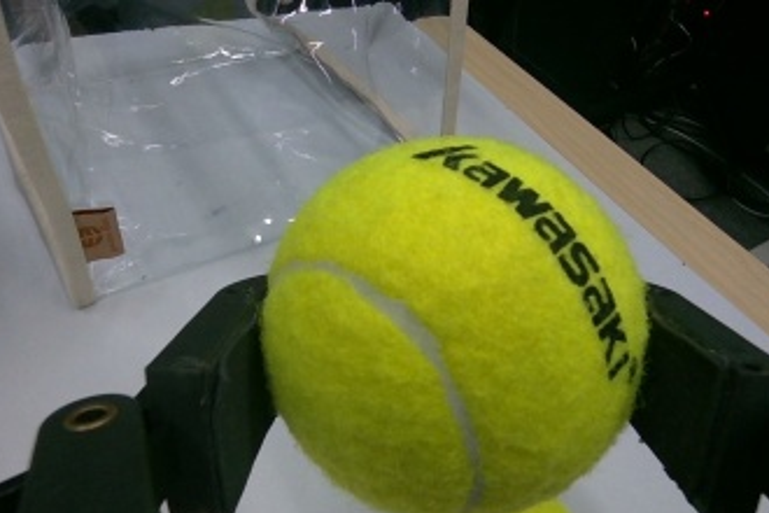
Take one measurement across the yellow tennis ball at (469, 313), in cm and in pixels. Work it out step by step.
Physical size ≈ 5.8 cm
Opposite edges: (318, 465), (587, 197)
Apparent size = √((587 − 318)² + (465 − 197)²) = 380 px
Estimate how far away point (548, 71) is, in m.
1.563
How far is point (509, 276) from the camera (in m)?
0.066
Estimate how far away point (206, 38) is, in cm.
43.5
